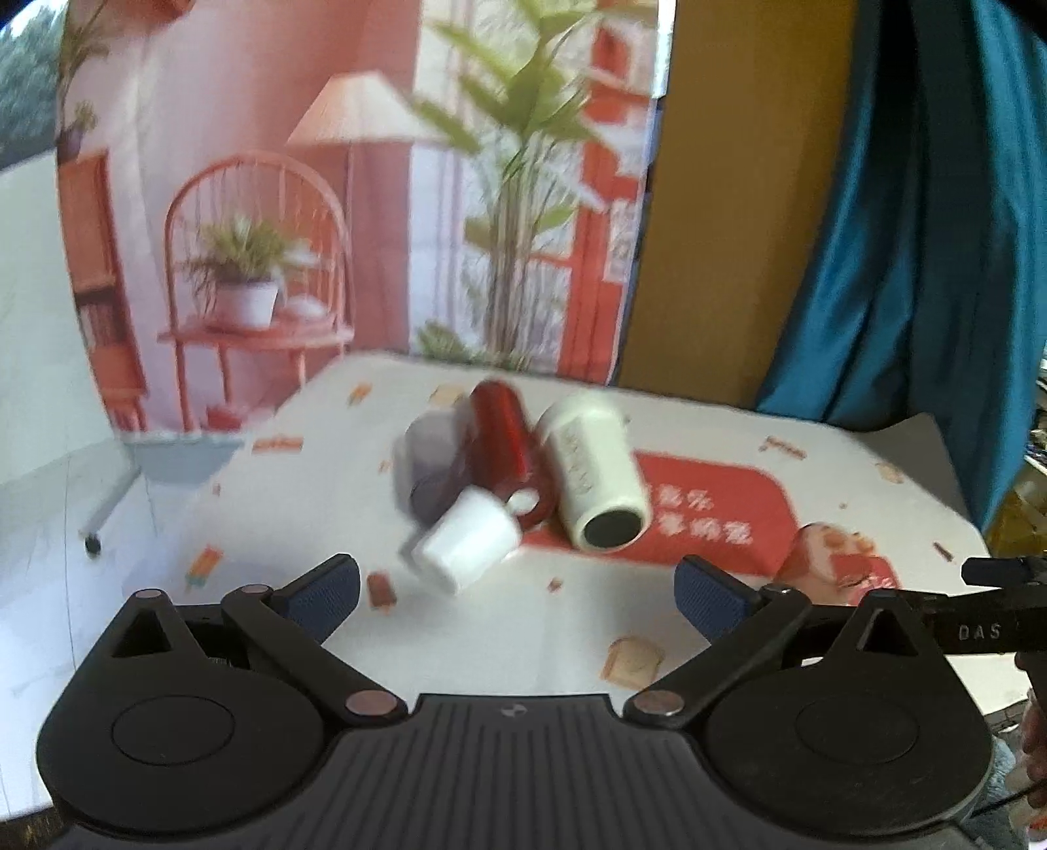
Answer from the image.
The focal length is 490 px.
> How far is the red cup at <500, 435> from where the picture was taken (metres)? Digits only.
0.470
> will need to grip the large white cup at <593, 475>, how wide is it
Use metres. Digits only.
0.074
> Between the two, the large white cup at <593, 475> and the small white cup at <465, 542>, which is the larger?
large white cup
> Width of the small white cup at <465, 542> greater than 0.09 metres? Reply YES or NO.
NO
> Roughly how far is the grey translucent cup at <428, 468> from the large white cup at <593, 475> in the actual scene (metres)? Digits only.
0.139
